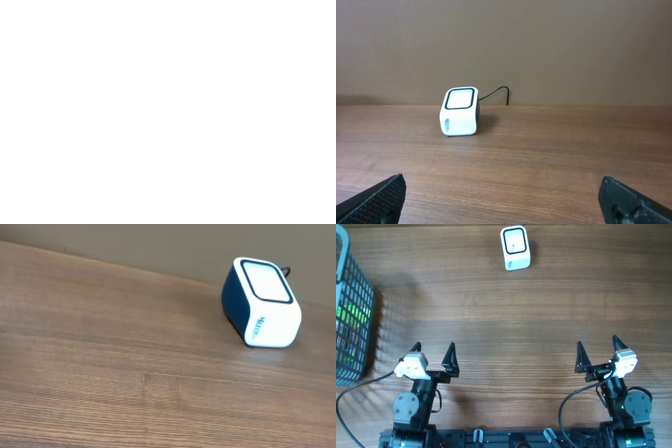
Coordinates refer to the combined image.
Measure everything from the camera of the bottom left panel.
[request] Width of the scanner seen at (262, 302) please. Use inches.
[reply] Roughly 4.4 inches.
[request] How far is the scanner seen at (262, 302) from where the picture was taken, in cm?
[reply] 48.2 centimeters or so.
